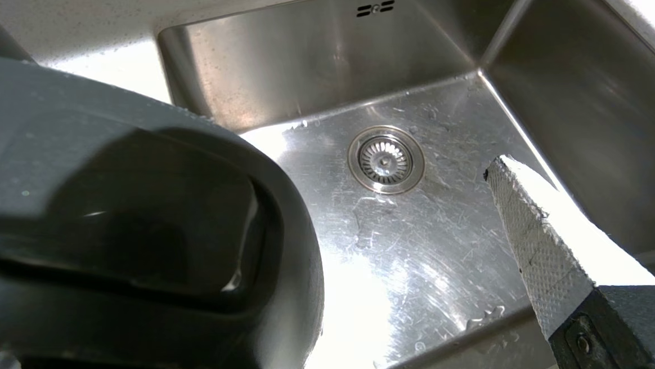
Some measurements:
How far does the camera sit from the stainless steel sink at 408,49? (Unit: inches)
21.4 inches.
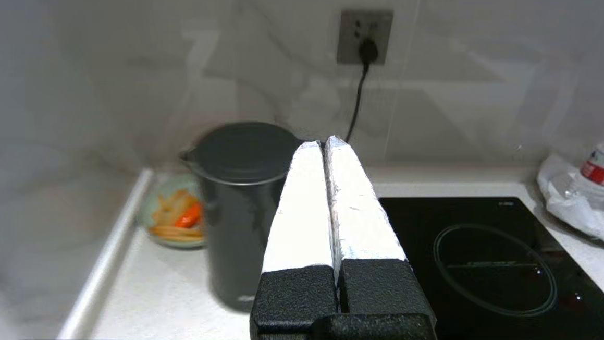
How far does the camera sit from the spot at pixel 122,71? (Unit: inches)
22.0 inches.
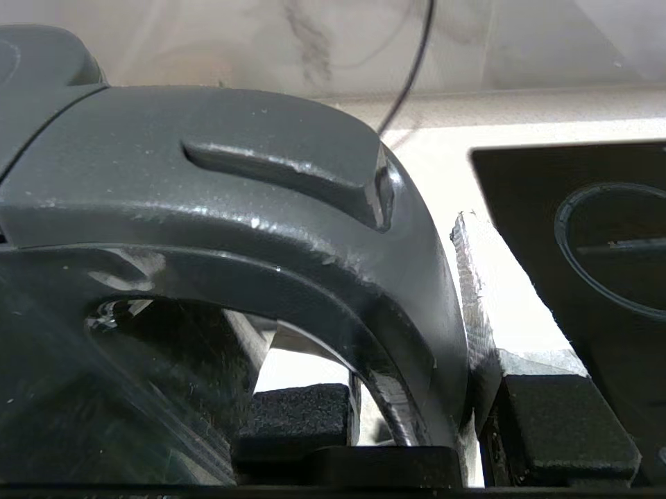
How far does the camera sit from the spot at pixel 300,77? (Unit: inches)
21.7 inches.
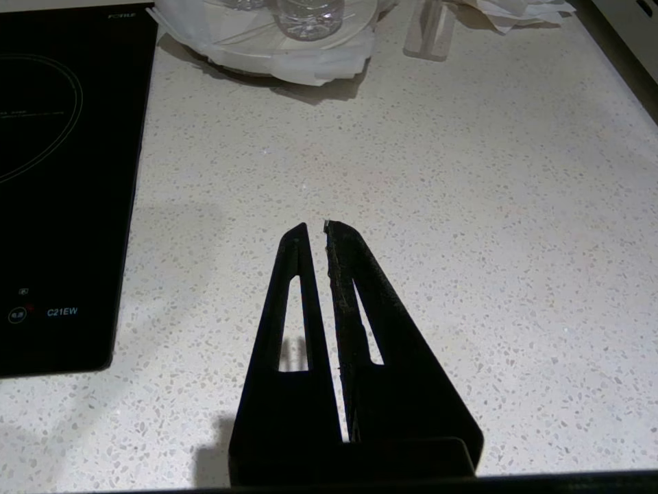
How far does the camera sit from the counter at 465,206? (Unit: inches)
14.2 inches.
